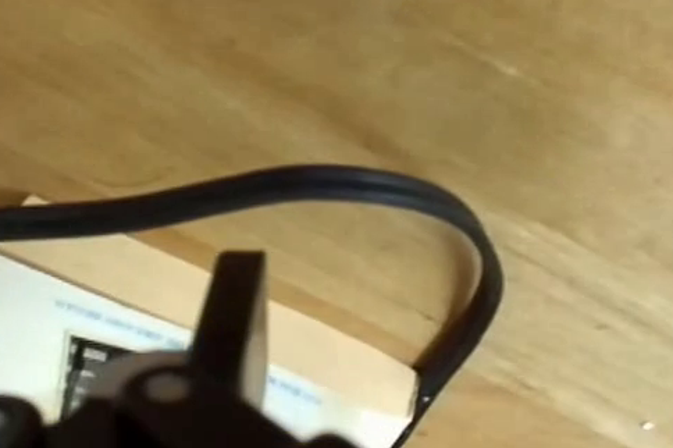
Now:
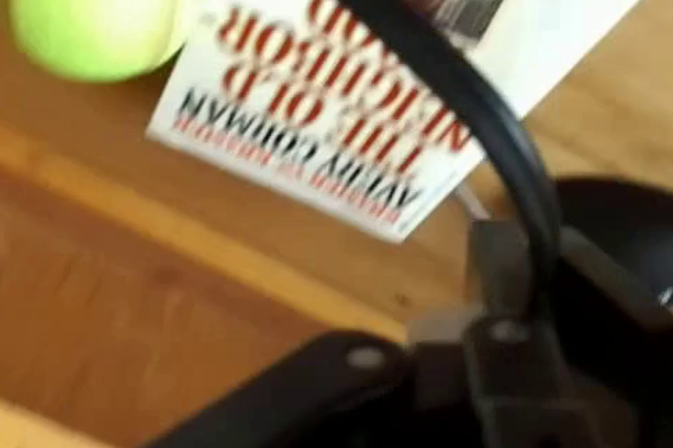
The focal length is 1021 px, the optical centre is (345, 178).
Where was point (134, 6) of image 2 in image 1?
out of view
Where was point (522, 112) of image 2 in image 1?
out of view
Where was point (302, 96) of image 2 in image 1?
out of view
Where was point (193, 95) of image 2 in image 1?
out of view
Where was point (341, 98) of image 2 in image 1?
out of view
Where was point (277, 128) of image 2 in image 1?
out of view
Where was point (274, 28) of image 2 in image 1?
out of view
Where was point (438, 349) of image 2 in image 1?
on the gripper
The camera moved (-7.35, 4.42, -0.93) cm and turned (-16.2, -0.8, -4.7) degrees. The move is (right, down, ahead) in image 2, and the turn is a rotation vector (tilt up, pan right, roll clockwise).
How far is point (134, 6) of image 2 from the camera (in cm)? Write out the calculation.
Match in image 1: out of view, so can't triangulate
Estimated depth ≈ 28.2 cm
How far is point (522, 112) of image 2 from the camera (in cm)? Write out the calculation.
Match in image 1: out of view, so can't triangulate
Estimated depth ≈ 31.6 cm
